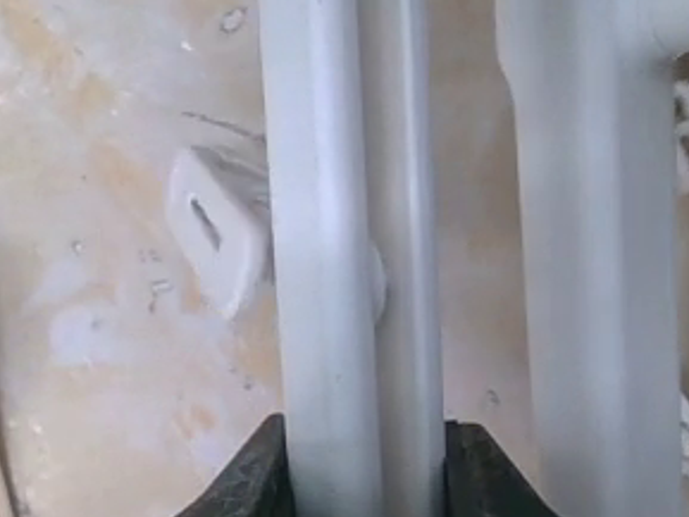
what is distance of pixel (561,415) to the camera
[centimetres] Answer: Maybe 16 cm.
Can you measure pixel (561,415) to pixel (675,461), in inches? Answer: approx 1 in
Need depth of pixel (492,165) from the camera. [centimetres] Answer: Roughly 23 cm from the viewpoint.
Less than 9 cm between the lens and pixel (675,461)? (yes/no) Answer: no
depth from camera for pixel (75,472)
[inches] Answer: 9 in.
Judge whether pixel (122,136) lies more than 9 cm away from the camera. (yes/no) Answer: yes
